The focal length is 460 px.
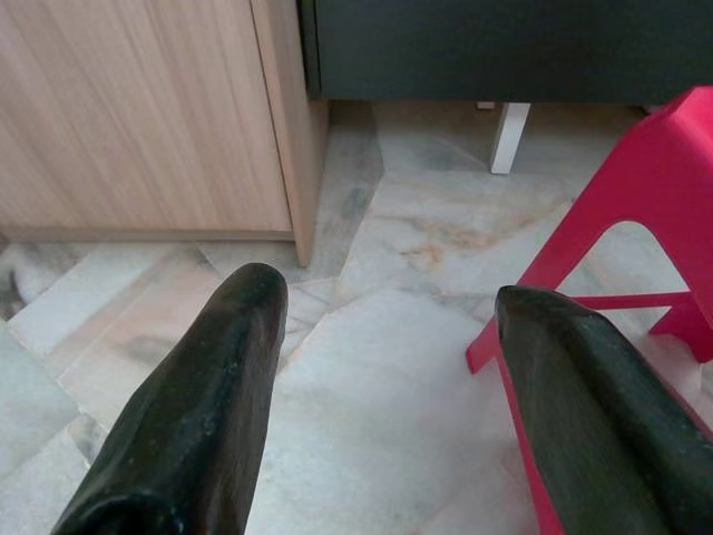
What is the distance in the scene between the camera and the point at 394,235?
846 millimetres

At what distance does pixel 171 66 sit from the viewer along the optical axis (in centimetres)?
51.5

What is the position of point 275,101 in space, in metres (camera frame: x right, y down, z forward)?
(-0.104, -0.196, 0.549)

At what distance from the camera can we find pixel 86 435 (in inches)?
24.44

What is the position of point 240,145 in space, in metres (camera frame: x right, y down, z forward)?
(-0.160, -0.156, 0.599)

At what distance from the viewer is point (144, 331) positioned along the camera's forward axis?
2.370 ft

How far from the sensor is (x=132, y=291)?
771 mm

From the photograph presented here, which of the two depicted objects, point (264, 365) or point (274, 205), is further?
point (274, 205)

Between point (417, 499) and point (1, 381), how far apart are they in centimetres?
62.6

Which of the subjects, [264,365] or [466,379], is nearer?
[264,365]

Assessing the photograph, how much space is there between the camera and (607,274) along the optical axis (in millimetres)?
791

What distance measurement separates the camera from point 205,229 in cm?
73.2

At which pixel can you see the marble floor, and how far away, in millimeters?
[379,334], 716 millimeters

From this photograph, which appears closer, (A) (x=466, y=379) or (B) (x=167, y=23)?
(B) (x=167, y=23)

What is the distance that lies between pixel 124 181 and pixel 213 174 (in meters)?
0.137

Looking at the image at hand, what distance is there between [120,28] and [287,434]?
1.732ft

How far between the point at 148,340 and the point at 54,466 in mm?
201

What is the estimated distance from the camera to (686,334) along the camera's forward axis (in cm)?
69.2
